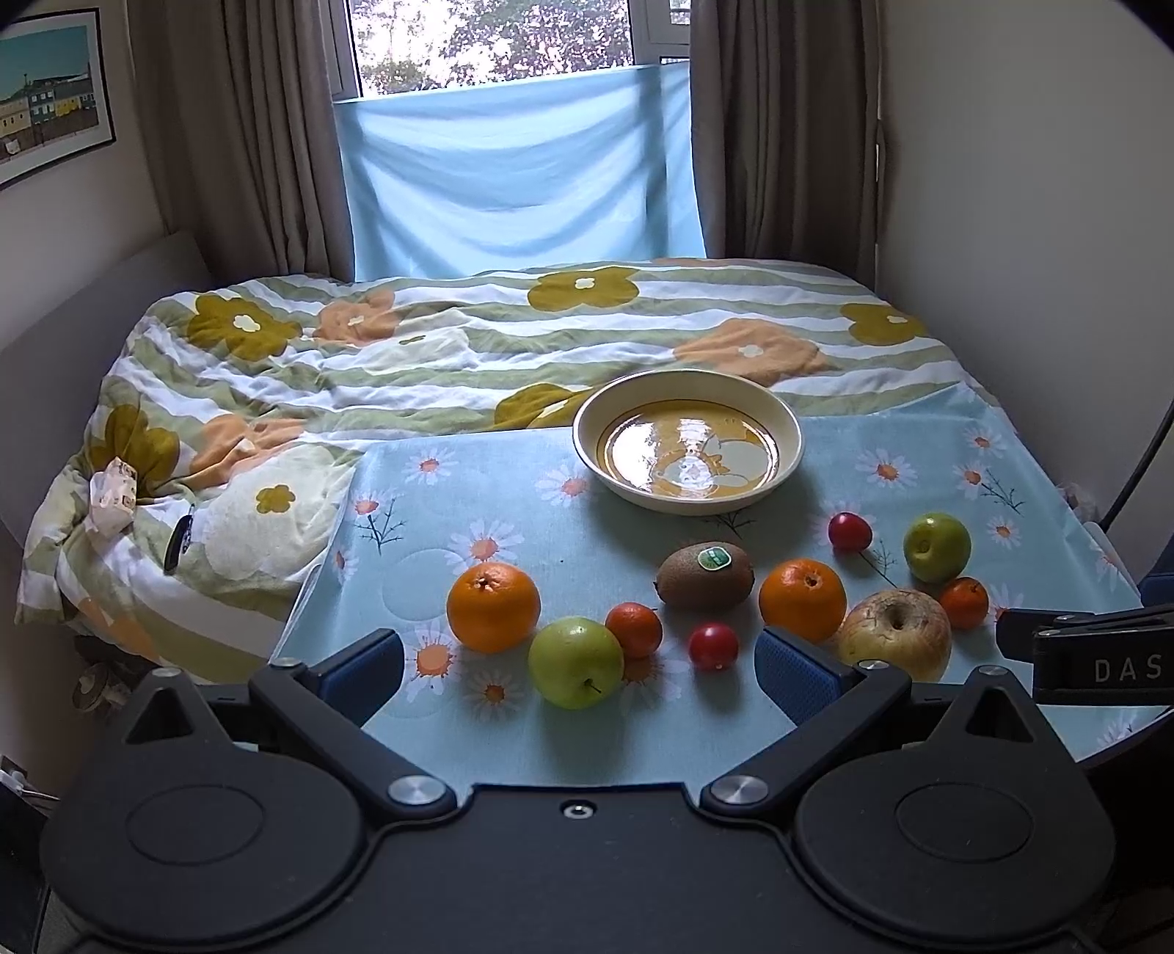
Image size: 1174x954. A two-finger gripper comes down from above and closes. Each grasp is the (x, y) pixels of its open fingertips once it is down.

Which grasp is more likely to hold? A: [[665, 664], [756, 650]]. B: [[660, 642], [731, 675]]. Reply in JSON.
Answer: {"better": "A", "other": "blocked"}

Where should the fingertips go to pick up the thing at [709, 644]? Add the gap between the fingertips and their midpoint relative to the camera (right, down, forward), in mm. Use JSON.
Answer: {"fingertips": [[671, 655], [751, 658]], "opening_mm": 51, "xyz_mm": [84, 94, 331]}

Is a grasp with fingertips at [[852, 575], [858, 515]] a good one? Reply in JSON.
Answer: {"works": true}

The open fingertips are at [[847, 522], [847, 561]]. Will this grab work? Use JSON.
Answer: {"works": true}

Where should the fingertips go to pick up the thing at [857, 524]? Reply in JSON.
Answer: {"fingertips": [[817, 556], [873, 525]]}

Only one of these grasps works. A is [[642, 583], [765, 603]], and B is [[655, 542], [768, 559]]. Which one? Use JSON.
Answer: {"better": "A", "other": "slips"}

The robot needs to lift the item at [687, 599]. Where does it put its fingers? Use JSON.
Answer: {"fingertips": [[646, 586], [761, 593]]}

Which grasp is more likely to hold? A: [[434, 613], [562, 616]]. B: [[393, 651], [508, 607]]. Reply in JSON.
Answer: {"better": "A", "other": "finger_hits_object"}

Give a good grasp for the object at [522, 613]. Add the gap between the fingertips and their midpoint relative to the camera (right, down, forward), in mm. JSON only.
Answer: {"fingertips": [[438, 635], [555, 596]], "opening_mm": 82, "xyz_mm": [-54, 71, 354]}

